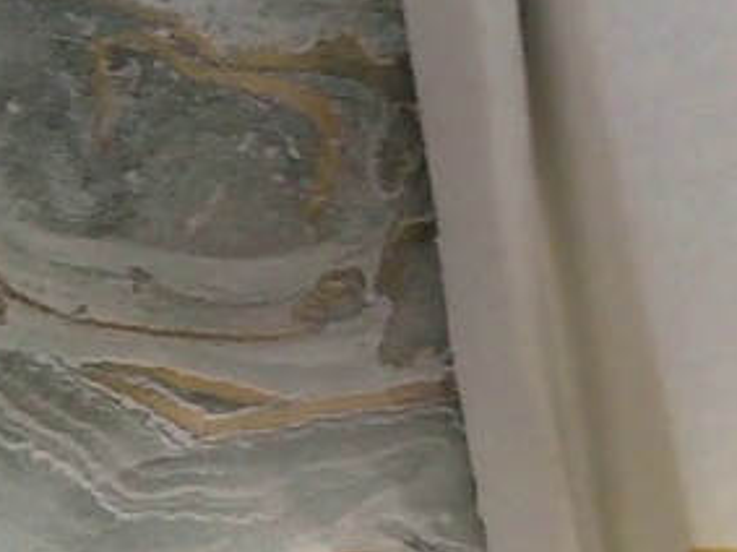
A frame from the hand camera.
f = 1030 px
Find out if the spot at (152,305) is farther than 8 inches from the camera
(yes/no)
No
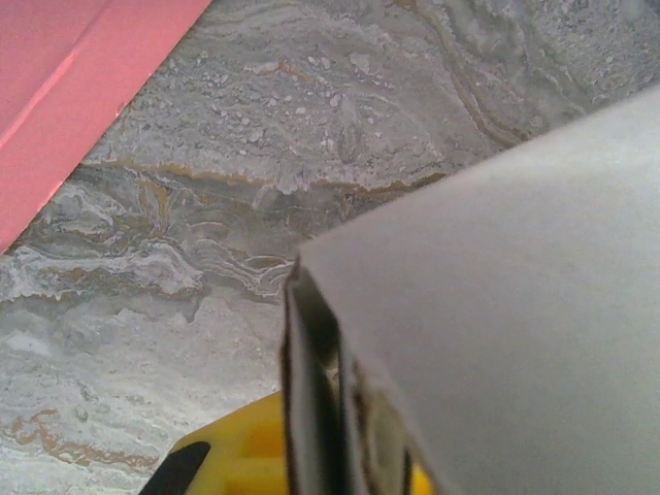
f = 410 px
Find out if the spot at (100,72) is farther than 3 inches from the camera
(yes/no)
Yes
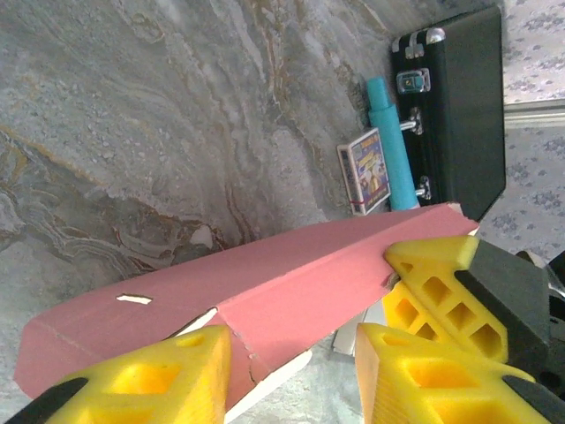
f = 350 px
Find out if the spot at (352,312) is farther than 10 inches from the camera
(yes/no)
No
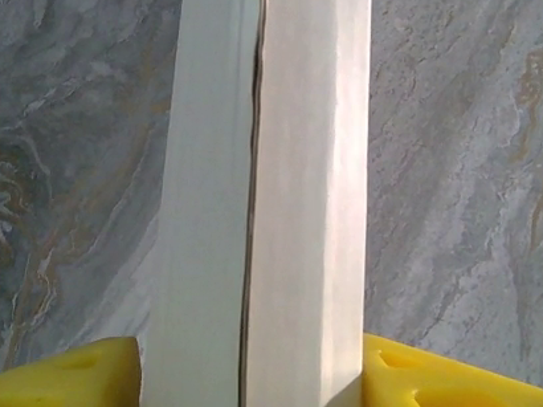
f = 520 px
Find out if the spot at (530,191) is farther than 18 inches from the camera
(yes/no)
No
